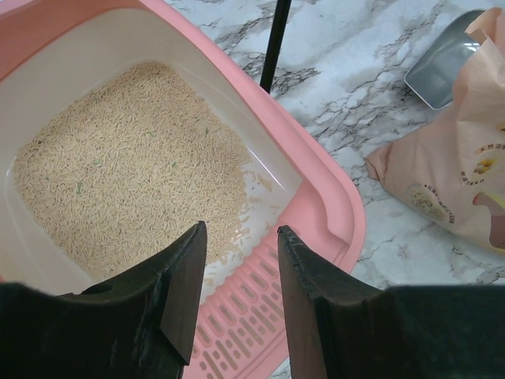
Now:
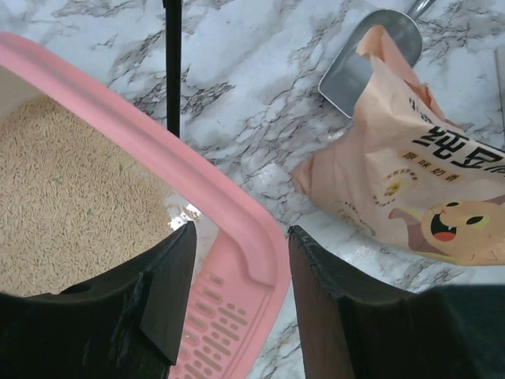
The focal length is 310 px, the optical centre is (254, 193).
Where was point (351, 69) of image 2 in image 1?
[439, 66]
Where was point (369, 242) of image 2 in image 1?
[441, 238]
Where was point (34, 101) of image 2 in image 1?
[144, 65]
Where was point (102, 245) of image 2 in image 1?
[181, 196]
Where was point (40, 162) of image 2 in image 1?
[140, 116]
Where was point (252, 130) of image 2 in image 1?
[332, 114]
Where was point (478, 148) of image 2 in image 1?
out of view
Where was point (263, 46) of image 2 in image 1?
[352, 39]
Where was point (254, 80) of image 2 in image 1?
[339, 69]
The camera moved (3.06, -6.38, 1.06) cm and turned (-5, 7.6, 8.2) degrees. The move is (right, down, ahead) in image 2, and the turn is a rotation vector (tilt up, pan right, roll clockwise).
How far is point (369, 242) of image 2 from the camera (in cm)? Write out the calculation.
In image 1: (441, 238)
Lens distortion: small
With the camera's turn undone = (441, 238) rotated by (5, -7.6, -8.2) degrees = (390, 186)
Parallax in y = 186 - 242 = -56 px
Pixels from centre = 186 - 193 = -7 px
Depth = (focal length · move down - pixels from centre · move ahead) / parallax = (310 · (-6.38) - (-7) · 1.06) / (-56) = (-1977.8 - (-7.42)) / (-56) = -1970.38 / (-56) = 35.2 cm
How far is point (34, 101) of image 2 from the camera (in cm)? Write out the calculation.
In image 1: (144, 65)
Lens distortion: small
With the camera's turn undone = (144, 65) rotated by (5, -7.6, -8.2) degrees = (68, 45)
Parallax in y = 45 - 101 = -56 px
Pixels from centre = 45 - 193 = -148 px
Depth = (focal length · move down - pixels from centre · move ahead) / parallax = (310 · (-6.38) - (-148) · 1.06) / (-56) = (-1977.8 - (-156.88)) / (-56) = -1820.92 / (-56) = 32.5 cm
